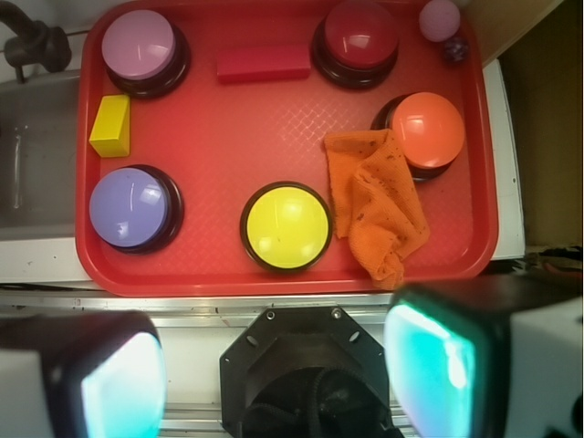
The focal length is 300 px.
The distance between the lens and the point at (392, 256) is 269 mm.
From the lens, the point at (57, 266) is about 304 mm away.
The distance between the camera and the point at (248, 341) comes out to 273 mm.
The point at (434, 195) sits 301 mm from the camera.
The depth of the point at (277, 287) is 280 mm.
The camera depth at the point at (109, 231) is 263 mm.
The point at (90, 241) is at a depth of 286 mm.
